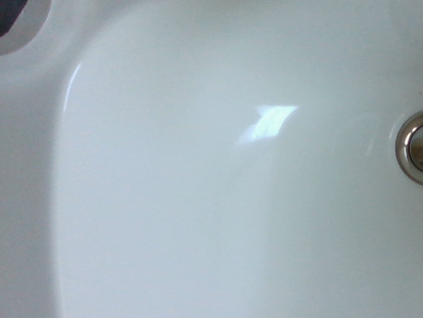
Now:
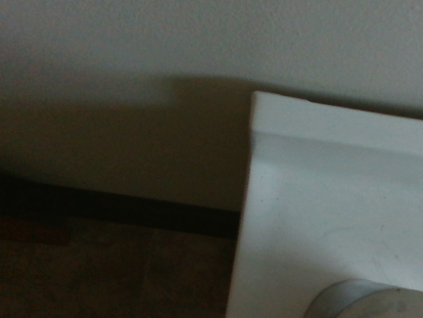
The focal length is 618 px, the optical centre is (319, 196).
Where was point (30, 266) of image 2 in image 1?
out of view
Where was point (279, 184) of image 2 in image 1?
out of view
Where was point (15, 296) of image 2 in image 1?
out of view
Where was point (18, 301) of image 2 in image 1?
out of view
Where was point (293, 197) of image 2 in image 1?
out of view
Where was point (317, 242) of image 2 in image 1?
out of view
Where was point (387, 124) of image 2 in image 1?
out of view
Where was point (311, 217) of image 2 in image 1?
out of view
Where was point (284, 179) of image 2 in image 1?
out of view
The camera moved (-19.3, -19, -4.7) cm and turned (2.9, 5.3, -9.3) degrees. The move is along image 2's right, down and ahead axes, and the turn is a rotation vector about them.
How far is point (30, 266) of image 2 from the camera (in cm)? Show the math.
Same point in image 1: out of view, so can't triangulate
Depth ≈ 120.2 cm
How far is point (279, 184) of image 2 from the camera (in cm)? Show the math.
Same point in image 1: out of view, so can't triangulate
Depth ≈ 36.0 cm
